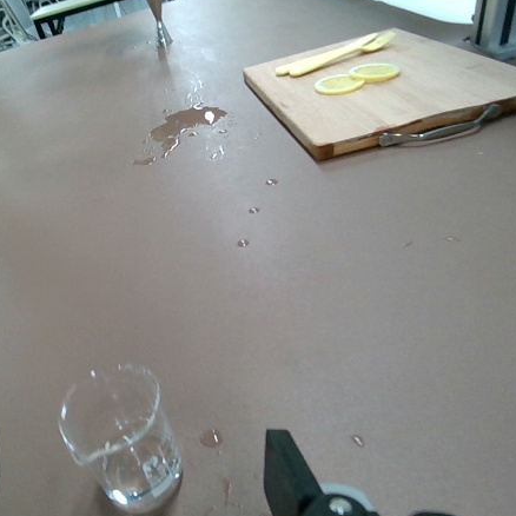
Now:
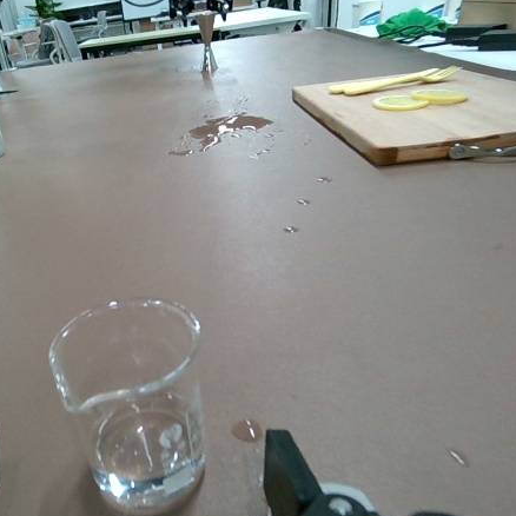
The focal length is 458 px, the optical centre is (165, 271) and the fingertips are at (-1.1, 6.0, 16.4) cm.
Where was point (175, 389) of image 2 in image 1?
[150, 431]
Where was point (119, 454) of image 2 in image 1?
[120, 471]
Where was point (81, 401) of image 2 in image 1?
[86, 454]
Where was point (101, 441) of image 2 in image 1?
[107, 470]
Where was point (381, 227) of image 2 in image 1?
[317, 233]
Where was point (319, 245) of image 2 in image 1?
[267, 258]
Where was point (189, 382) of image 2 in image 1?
[159, 425]
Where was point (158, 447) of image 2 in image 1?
[143, 471]
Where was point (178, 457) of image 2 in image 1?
[158, 476]
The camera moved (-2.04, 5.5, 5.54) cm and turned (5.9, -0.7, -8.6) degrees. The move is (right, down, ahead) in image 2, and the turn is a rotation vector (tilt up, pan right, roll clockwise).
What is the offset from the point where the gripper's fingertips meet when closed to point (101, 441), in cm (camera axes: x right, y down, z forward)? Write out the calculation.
Match in image 1: (107, 470)
Lens distortion: small
Corrected for the turn = (107, 470) rotated by (-5.9, 0.7, 8.6) degrees = (76, 517)
Disparity in y = 517 - 441 = 76 px
Pixels from centre = 517 - 271 = 246 px
Depth = (focal length · move down - pixels from centre · move ahead) / disparity = (458 · 5.5 - 246 · 5.54) / 76 = (2519 - 1362.84) / 76 = 1156.16 / 76 = 15.2 cm
Right of the camera = (x - centre x) · depth / focal length = (101 - 165) · 15.2 / 458 = -2.1 cm
Down from the camera = (y - centre y) · depth / focal length = (441 - 271) · 15.2 / 458 = 5.6 cm
Offset = (right, down, depth) - fingertips = (-2.1, 5.6, 15.2) - (-1.1, 6.0, 16.4) = (-1.0, -0.4, -1.2) cm
Is that point where the fingertips would close? yes
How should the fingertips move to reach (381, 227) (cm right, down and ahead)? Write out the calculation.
Match in image 1: (317, 233)
Lens distortion: small
Corrected for the turn = (317, 233) rotated by (-5.9, 0.7, 8.6) degrees = (324, 304)
Disparity in y = 304 - 227 = 77 px
Pixels from centre = 304 - 271 = 33 px
Depth = (focal length · move down - pixels from centre · move ahead) / disparity = (458 · 5.5 - 33 · 5.54) / 77 = (2519 - 182.82) / 77 = 2336.18 / 77 = 30.3 cm
Right of the camera ≈ 14.5 cm
Down from the camera ≈ -2.9 cm
Offset = (right, down, depth) - fingertips = (14.5, -2.9, 30.3) - (-1.1, 6.0, 16.4) = (15.6, -8.9, 13.9) cm
Is that point where the fingertips would close? no
